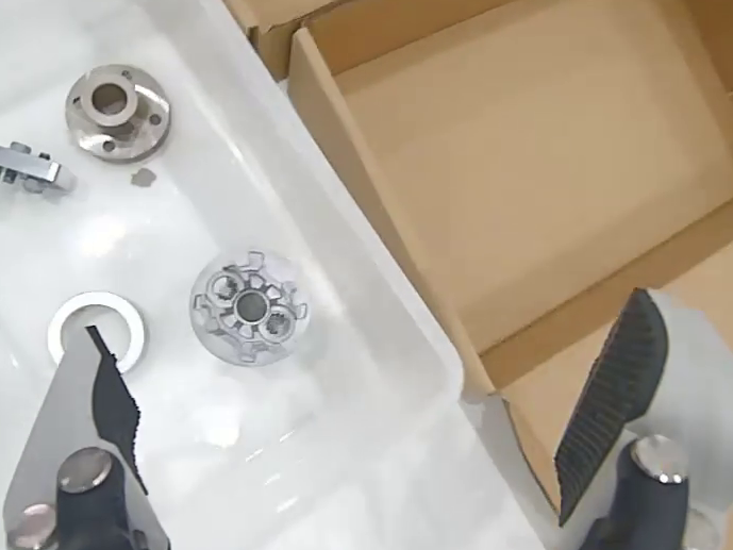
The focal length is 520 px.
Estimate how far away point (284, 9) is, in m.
0.32
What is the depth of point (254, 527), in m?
0.23
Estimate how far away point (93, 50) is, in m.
0.30
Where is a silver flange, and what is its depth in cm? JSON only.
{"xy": [117, 112], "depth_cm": 29.5}
